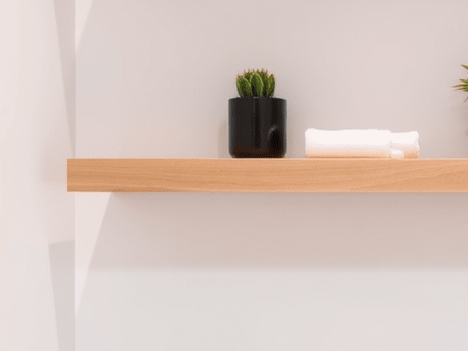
Question: Roughly how long would you say the rolled white towel seen at (364,144) is, in centimetres?
Answer: Maybe 15cm.

Question: In three-dimensional space, how far apart are the rolled white towel seen at (364,144) and the light wood floating shelf seen at (376,175), in centimetres?
Answer: Best guess: 5cm.

